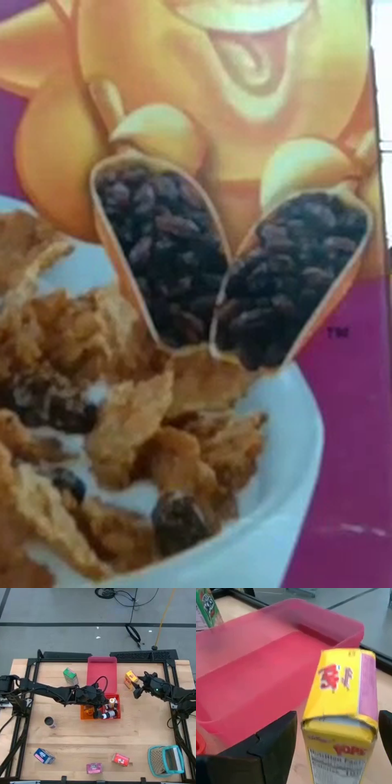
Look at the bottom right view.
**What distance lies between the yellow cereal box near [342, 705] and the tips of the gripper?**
0.6 inches

